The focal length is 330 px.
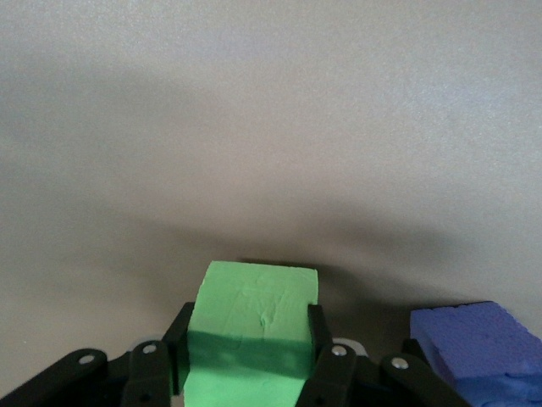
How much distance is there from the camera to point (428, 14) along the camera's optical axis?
6.59 inches

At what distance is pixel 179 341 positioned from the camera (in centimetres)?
12.5

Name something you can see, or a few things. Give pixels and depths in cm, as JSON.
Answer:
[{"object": "green block", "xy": [255, 326], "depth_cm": 13.4}]

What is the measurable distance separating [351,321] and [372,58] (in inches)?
6.49

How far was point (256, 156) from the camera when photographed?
189mm

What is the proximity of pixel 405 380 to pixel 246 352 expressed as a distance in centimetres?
5.9

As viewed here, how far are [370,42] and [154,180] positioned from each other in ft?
0.466

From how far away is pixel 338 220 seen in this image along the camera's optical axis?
0.201 metres

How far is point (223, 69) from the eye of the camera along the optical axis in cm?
17.5

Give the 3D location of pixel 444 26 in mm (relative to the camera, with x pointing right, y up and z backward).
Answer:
(89, 94, -169)

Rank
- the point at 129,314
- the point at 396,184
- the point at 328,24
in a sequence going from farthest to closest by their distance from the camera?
the point at 129,314 → the point at 396,184 → the point at 328,24

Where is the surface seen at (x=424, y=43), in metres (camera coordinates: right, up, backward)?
(0.080, 0.086, -0.172)

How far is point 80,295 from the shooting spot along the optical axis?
8.57 inches

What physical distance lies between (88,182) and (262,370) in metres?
0.147

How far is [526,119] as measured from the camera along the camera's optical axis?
0.183 metres

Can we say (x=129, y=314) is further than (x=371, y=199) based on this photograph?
Yes

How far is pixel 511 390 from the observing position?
16.6 centimetres

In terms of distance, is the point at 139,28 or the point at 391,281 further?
the point at 391,281
